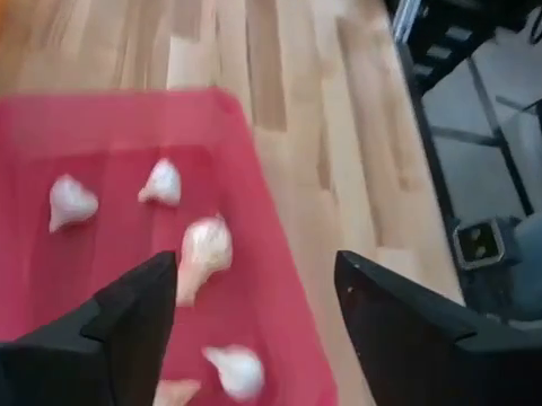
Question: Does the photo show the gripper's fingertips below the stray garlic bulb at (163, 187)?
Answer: Yes.

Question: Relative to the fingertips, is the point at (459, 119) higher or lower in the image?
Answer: In the image, the point at (459, 119) appears higher than the fingertips.

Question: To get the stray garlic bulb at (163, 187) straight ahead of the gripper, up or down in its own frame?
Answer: Move down.

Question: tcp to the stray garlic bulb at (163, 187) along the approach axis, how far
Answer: That'd be 19.4 centimetres.

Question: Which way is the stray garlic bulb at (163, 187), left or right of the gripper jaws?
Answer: Left, as far as I can tell.

